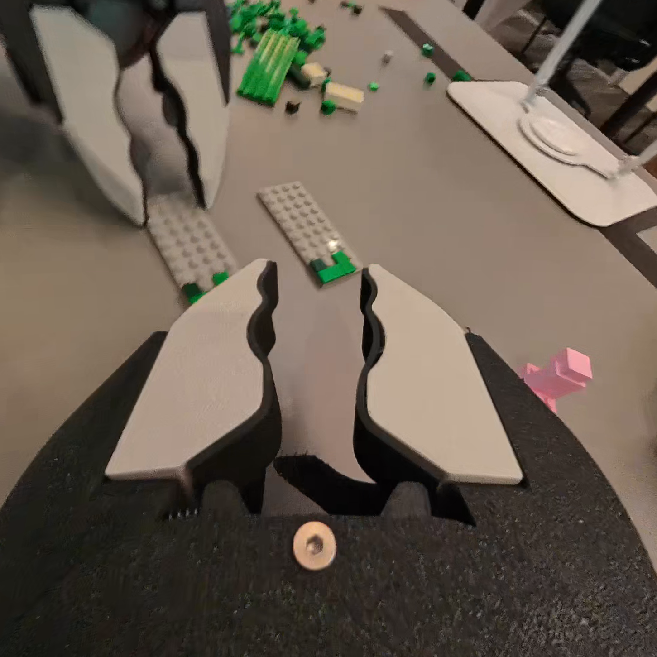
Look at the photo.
- I want the one farther from the camera, the point at (x=612, y=31) or the point at (x=520, y=482).
(A) the point at (x=520, y=482)
(B) the point at (x=612, y=31)
- (B)
- I want the one farther from the camera, the point at (x=509, y=191) or the point at (x=359, y=198).
(A) the point at (x=509, y=191)
(B) the point at (x=359, y=198)
- (A)
- I want the one farther from the camera, the point at (x=447, y=593) or the point at (x=519, y=260).
(A) the point at (x=519, y=260)
(B) the point at (x=447, y=593)
- (A)
- Camera-to-point at (x=516, y=637) range?
(A) 1.0 in
(B) 1.8 in
- (B)
- In the actual world, the point at (x=520, y=482) is how far from the point at (x=359, y=198)?
(A) 17.3 in
(B) 9.0 in
- (B)
